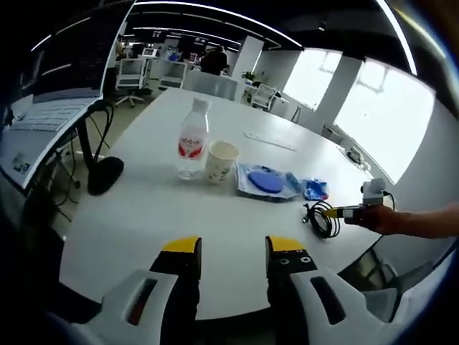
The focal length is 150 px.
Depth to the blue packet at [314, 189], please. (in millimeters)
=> 472
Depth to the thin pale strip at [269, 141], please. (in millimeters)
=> 664
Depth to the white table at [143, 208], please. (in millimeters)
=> 231
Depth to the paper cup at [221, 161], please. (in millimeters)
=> 294
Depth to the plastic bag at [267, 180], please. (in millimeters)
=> 402
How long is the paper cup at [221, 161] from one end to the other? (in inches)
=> 3.7
